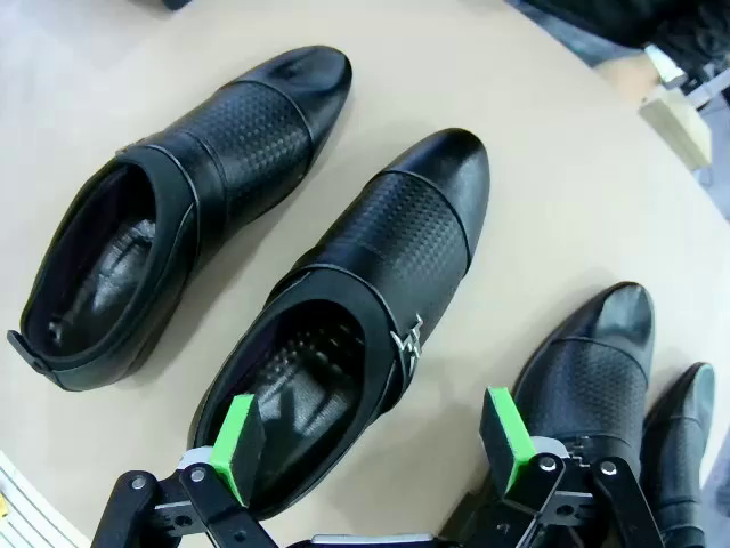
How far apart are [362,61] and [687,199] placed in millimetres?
347

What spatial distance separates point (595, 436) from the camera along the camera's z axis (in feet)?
0.670

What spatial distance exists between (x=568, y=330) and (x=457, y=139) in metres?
0.151

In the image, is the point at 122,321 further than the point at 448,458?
No

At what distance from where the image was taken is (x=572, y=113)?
31.6 centimetres

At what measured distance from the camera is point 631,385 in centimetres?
22.8

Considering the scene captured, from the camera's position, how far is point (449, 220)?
0.234 meters

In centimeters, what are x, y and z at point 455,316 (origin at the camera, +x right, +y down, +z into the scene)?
(6.2, 2.4, 27.3)

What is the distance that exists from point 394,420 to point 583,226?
0.210 meters

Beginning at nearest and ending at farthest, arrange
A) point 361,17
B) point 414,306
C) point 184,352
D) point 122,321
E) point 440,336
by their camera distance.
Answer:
point 122,321, point 414,306, point 184,352, point 440,336, point 361,17

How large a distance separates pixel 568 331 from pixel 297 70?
0.255 metres

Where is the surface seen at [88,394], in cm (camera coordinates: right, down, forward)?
(-18.6, 7.6, 22.9)

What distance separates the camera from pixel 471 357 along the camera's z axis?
0.270 metres

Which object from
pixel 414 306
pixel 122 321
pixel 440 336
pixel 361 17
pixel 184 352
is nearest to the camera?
pixel 122 321

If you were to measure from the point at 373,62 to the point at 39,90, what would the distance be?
0.295 m

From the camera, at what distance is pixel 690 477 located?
221 millimetres

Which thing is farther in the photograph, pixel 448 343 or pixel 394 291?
pixel 448 343

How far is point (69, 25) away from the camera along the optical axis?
0.265 metres

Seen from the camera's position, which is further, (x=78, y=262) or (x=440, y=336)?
(x=440, y=336)

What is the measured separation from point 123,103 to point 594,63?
458mm

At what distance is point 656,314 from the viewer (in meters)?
0.299

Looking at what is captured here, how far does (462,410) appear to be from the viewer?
264 mm

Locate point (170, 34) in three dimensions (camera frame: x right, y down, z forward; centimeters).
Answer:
(-16.1, -20.6, 27.6)
